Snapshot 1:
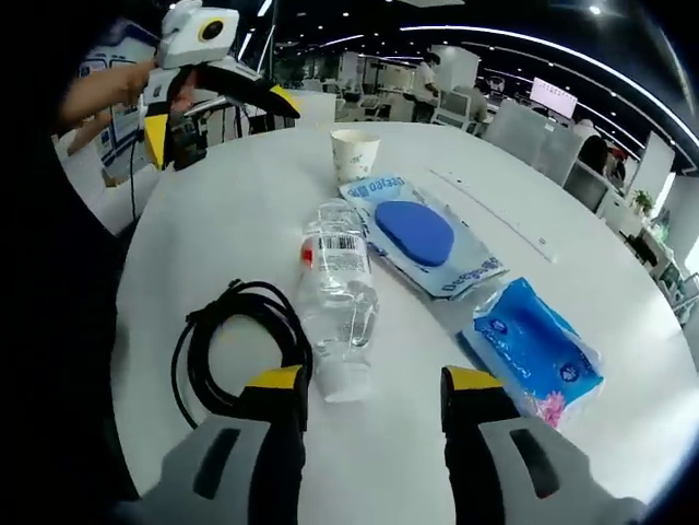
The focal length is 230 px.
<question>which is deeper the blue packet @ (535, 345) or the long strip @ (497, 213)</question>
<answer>long strip</answer>
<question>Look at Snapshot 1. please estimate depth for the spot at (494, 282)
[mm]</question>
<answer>285</answer>
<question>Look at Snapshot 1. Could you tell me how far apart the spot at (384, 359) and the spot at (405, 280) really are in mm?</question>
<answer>107</answer>
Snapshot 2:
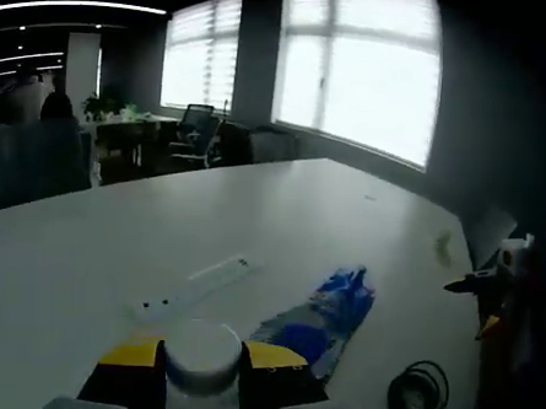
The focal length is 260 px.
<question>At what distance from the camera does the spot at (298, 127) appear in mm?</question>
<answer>2647</answer>
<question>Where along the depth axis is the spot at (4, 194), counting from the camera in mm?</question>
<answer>550</answer>
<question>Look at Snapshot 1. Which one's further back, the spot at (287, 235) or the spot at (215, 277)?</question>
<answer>spot at (287, 235)</answer>
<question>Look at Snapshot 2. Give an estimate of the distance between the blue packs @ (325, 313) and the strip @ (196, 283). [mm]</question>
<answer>232</answer>
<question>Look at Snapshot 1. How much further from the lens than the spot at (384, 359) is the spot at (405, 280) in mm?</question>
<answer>77</answer>
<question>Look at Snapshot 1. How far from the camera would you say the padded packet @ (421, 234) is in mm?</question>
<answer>315</answer>
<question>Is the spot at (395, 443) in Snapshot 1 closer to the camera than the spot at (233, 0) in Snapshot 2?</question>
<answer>yes</answer>
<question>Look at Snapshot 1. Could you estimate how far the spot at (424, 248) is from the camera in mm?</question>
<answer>293</answer>
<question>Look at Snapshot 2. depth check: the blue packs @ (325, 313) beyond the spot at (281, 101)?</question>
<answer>no</answer>
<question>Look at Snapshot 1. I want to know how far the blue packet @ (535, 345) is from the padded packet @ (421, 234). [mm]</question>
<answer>207</answer>
